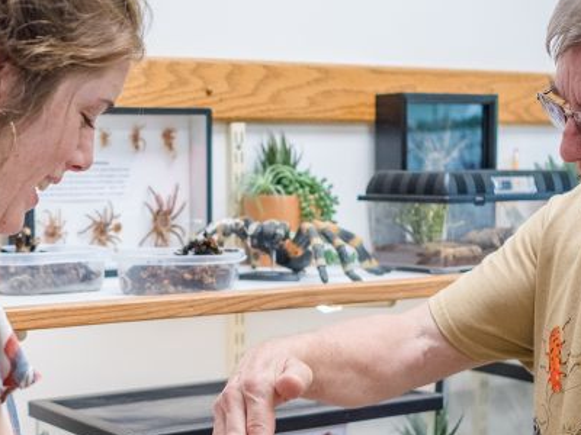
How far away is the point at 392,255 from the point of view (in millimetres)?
2300

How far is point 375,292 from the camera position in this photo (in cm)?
205

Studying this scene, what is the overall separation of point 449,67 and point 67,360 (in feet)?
3.42

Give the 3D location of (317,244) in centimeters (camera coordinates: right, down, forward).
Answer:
(5, 5, 207)

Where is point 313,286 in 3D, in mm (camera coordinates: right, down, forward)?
(37, 113, 1986)

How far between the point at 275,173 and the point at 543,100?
909 mm

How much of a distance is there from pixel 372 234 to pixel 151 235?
45cm

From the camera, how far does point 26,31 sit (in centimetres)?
96

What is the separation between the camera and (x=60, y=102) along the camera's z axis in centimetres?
101

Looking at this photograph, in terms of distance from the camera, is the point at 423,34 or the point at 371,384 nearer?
the point at 371,384

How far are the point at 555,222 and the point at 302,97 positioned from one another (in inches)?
33.5

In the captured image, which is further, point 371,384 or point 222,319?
point 222,319

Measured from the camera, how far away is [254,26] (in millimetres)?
2359

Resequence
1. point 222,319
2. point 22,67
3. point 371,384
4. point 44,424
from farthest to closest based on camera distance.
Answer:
point 222,319
point 44,424
point 371,384
point 22,67

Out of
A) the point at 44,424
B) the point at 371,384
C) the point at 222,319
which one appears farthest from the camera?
the point at 222,319

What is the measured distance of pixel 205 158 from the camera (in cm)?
224

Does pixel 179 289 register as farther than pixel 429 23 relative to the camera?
No

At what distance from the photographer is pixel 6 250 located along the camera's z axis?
1904 mm

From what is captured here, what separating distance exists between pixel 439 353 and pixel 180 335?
30.4 inches

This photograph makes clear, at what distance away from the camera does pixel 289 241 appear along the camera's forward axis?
2057mm

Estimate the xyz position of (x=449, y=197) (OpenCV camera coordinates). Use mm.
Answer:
(291, -36, 2220)

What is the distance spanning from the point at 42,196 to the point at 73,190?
5cm

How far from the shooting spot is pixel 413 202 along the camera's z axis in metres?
2.29
